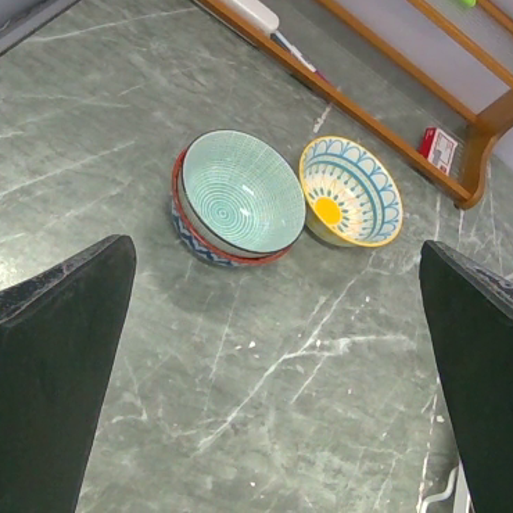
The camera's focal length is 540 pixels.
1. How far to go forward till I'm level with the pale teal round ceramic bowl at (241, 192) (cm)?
Approximately 21.0 centimetres
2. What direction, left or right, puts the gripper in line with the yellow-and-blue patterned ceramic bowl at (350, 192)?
Right
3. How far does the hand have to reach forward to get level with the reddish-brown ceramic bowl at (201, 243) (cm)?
Approximately 15.1 centimetres
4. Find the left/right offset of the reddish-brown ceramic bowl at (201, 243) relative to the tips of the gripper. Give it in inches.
2.5 inches to the left
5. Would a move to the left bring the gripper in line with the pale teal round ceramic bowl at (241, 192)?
Yes
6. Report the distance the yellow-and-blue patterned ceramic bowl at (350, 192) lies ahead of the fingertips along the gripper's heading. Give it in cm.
Approximately 28.5 centimetres
